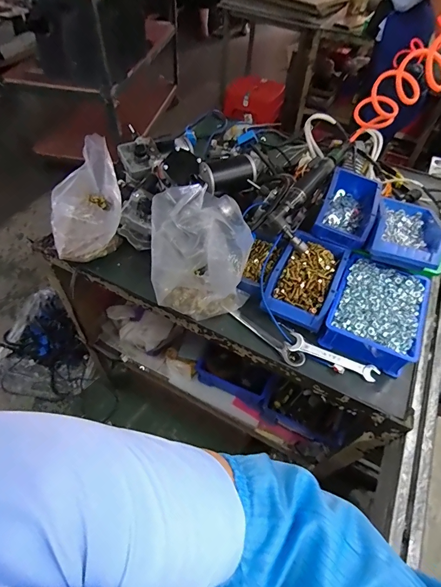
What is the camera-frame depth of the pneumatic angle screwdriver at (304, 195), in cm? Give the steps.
Opposite edges: (348, 140), (299, 251)
Physical size across the view ≈ 25.0 cm
Size in the image = sqrt((348 - 299)^2 + (251 - 140)^2) = 121 px
Focal length ≈ 330 px
Distance = focal length * physical size / size in the image = 330 * 25.0 / 121 = 68.2 cm
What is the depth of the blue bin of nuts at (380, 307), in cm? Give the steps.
Opposite edges: (395, 268), (360, 362)
Physical size across the view ≈ 18.4 cm
Size in the image = sqrt((395 - 360)^2 + (362 - 268)^2) = 100 px
Distance = focal length * physical size / size in the image = 330 * 18.4 / 100 = 60.7 cm
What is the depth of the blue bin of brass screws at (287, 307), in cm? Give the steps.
Opposite edges: (320, 239), (286, 321)
Physical size across the view ≈ 17.0 cm
Size in the image = sqrt((320 - 286)^2 + (321 - 239)^2) = 89 px
Distance = focal length * physical size / size in the image = 330 * 17.0 / 89 = 63.0 cm
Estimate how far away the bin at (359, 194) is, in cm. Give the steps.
Opposite edges: (362, 176), (334, 243)
Physical size across the view ≈ 14.7 cm
Size in the image = sqrt((362 - 334)^2 + (243 - 176)^2) = 73 px
Distance = focal length * physical size / size in the image = 330 * 14.7 / 73 = 66.5 cm
